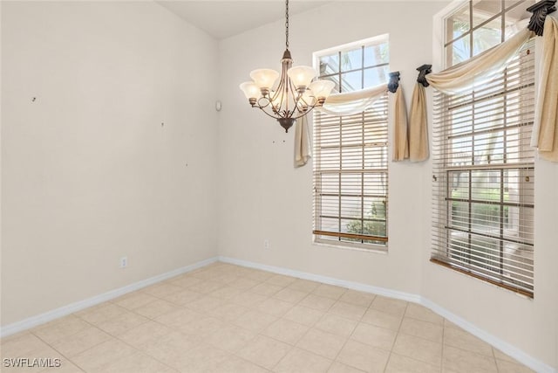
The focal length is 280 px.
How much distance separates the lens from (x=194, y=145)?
3953 mm

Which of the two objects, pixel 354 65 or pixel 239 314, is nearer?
pixel 239 314

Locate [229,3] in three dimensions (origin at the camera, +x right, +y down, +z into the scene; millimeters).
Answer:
(-597, -2221, 3387)

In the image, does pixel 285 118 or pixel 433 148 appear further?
pixel 433 148

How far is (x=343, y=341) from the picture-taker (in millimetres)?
2215

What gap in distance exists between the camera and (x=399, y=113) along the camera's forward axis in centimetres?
284

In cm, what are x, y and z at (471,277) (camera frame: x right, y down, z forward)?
(161, 76, 234)

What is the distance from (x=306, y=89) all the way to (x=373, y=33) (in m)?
1.51

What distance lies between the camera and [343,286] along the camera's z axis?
332 cm

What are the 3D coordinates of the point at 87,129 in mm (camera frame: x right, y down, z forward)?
(-1899, -562, 2771)

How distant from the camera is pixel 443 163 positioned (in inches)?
106

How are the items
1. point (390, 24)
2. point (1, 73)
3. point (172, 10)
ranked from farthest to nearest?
point (172, 10), point (390, 24), point (1, 73)

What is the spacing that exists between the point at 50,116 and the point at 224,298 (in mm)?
2398

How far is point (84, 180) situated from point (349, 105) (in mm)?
2879

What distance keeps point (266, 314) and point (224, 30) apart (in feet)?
12.4

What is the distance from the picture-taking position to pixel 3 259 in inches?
88.7

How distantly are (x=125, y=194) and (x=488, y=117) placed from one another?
3.56m

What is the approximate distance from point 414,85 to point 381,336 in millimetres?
2387

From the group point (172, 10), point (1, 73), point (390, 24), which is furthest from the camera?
point (172, 10)

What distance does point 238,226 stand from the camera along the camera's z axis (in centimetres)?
416

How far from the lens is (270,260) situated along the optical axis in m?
3.86

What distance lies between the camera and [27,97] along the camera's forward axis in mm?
2373

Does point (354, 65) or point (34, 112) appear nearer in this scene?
point (34, 112)
